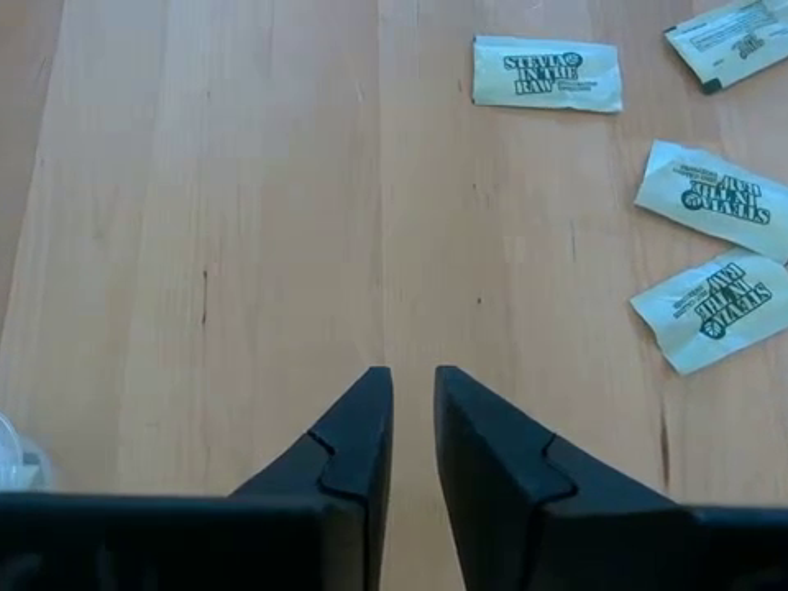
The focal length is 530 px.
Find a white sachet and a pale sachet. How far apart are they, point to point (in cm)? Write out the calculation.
White sachet: pixel (708, 194), depth ≈ 21.0 cm
Pale sachet: pixel (733, 301), depth ≈ 19.7 cm
Offset in the image plane ≈ 4.3 cm
Depth offset = 21.0 - 19.7 = 1.3 cm
Total distance = sqrt(offset in the image plane^2 + depth offset^2) = sqrt(4.3^2 + 1.3^2) = 4.5 cm
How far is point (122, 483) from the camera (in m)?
0.179
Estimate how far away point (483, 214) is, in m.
0.208
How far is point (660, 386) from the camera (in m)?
0.189
